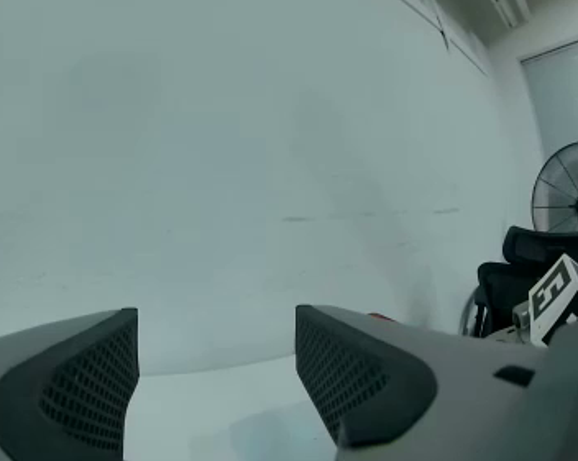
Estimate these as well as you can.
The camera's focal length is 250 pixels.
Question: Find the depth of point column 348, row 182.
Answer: ~71.1 centimetres

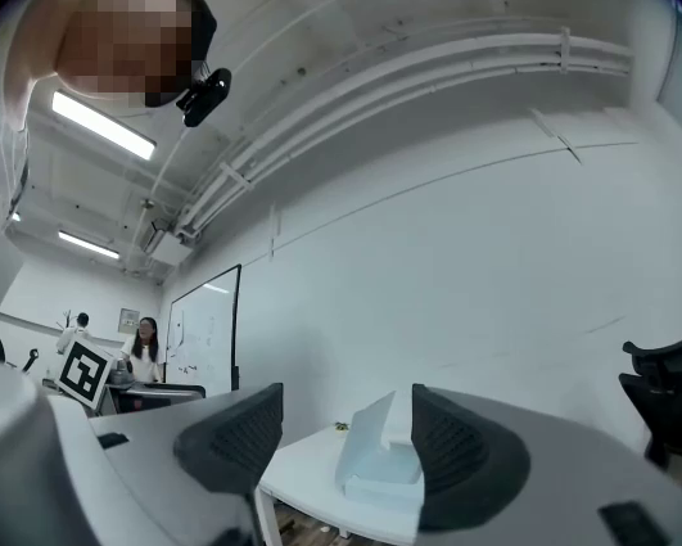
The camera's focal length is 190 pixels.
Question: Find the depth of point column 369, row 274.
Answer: ~115.4 centimetres

